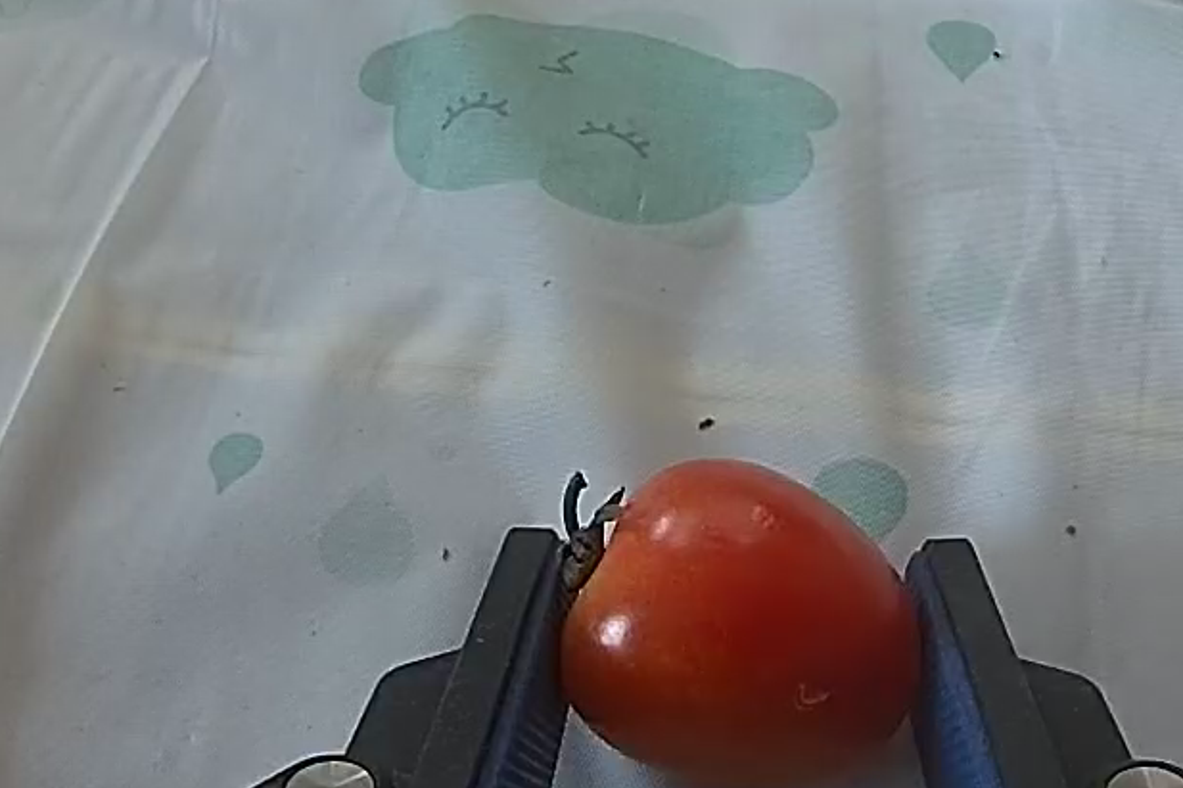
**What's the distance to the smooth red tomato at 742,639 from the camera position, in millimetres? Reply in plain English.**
In this image, the depth of the smooth red tomato at 742,639 is roughly 99 millimetres.

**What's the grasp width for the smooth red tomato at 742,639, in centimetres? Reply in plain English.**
Width-wise, the smooth red tomato at 742,639 comes in at 3.2 centimetres.

